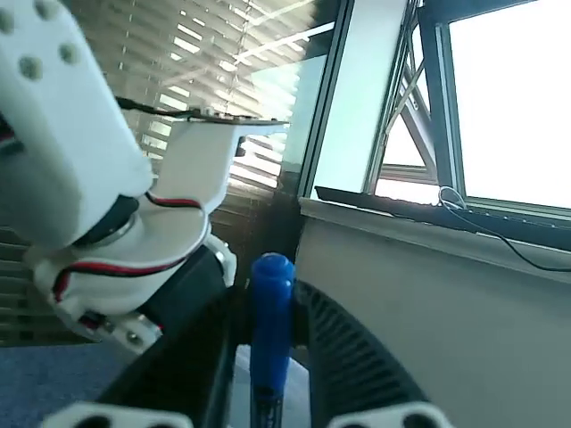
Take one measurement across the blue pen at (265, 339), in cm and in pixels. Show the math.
Actual size ~ 1.2 cm
Edges: (251, 339), (291, 340)
Size in the image = sqrt((291 - 251)**2 + (340 - 339)**2) = 40 px
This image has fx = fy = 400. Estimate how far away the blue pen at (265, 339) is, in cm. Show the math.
Depth = focal length * actual size / size in the image = 400 * 1.2 / 40 = 12.0 cm
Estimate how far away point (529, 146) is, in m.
0.79
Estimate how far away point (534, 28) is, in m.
0.76
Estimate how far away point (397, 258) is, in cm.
63.2
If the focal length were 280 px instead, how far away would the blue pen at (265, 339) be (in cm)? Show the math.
Depth = focal length * actual size / size in the image = 280 * 1.2 / 40 = 8.4 cm
